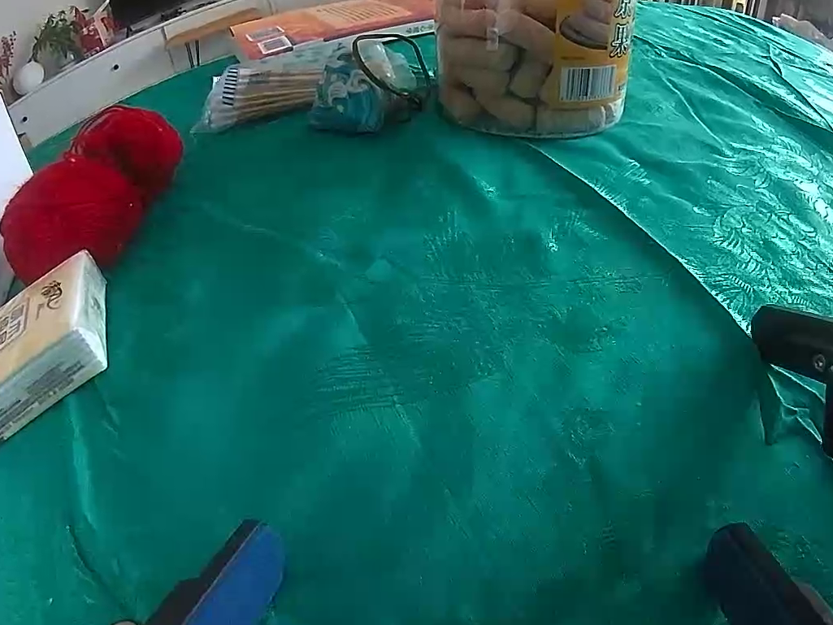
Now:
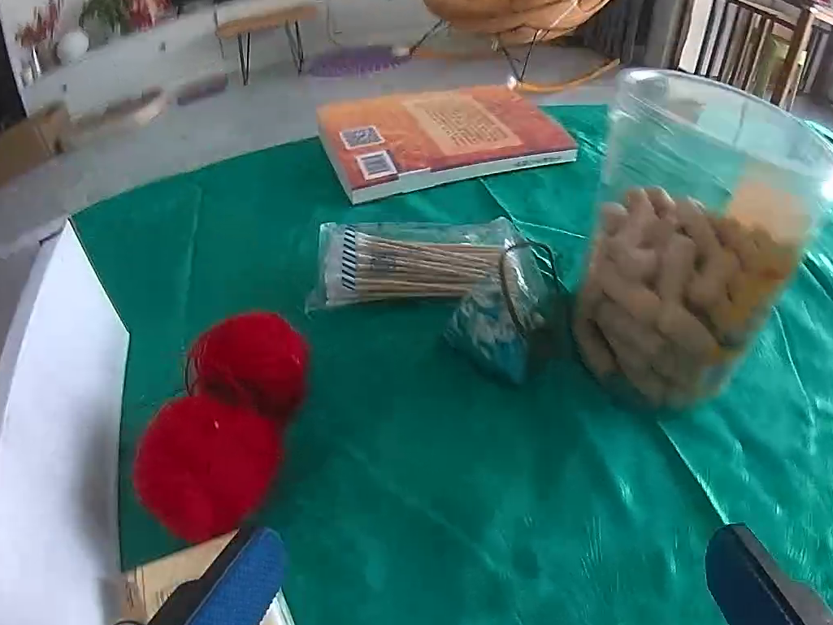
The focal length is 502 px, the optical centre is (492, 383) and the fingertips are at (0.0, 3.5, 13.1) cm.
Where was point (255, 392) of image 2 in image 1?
[120, 155]
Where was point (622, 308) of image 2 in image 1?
[462, 34]
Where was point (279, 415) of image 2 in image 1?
[143, 184]
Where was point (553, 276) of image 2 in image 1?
[424, 73]
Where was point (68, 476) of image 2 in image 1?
out of view
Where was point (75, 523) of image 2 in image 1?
out of view
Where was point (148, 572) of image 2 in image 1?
out of view
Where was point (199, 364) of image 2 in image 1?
[75, 144]
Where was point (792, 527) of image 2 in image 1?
[719, 225]
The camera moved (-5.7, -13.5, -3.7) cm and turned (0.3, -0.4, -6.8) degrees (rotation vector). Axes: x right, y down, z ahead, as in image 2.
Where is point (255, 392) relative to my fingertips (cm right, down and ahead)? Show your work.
Match in image 1: (120, 155)
Lens distortion: too large to triangulate
Depth by eye ≈ 21.1 cm
Right of the camera ≈ -10.8 cm
Down from the camera ≈ 0.4 cm
From the fingertips = (right, down, depth) − fingertips = (-10.8, 0.4, 21.1) − (0.0, 3.5, 13.1) = (-10.8, -3.1, 8.0) cm
Between the fingers? no
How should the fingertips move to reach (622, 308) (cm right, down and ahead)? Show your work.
Match in image 1: (462, 34)
Lens distortion: too large to triangulate
Depth by eye ≈ 24.7 cm
Right of the camera ≈ 6.6 cm
Down from the camera ≈ -3.8 cm
From the fingertips = (right, down, depth) − fingertips = (6.6, -3.8, 24.7) − (0.0, 3.5, 13.1) = (6.6, -7.3, 11.6) cm
Between the fingers? no
